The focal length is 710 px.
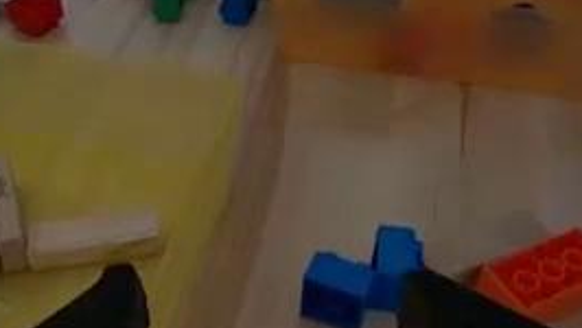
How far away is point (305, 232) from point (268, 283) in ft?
0.142

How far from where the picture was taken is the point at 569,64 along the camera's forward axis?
502 millimetres

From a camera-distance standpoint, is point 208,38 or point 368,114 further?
point 208,38

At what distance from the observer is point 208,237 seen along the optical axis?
0.406 metres

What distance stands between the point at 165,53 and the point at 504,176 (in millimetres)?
262

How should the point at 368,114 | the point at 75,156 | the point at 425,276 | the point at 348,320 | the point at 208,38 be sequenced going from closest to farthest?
the point at 425,276 → the point at 348,320 → the point at 75,156 → the point at 368,114 → the point at 208,38

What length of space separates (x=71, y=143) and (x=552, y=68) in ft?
1.086

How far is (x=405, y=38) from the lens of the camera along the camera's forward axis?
0.513 m

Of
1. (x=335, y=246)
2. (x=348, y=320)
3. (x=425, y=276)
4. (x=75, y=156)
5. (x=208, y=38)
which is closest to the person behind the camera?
(x=425, y=276)

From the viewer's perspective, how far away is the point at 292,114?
493mm

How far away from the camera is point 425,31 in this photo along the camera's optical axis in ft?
1.661

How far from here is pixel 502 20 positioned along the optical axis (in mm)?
491

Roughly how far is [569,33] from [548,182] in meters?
0.107

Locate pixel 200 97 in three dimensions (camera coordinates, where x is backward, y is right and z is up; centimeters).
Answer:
(-42.4, -5.5, 4.0)

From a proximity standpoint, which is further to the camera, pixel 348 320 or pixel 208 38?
pixel 208 38

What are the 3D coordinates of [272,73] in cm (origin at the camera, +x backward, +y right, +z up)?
(-53.0, -1.5, 6.7)

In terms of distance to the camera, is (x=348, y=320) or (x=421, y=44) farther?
(x=421, y=44)

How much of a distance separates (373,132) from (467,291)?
1.270ft

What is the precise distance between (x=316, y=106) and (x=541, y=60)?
15.6 cm

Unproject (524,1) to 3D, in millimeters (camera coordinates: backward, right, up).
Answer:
(-610, 191, 135)

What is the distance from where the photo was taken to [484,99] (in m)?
0.513

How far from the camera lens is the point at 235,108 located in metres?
0.413

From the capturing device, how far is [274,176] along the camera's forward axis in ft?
1.469
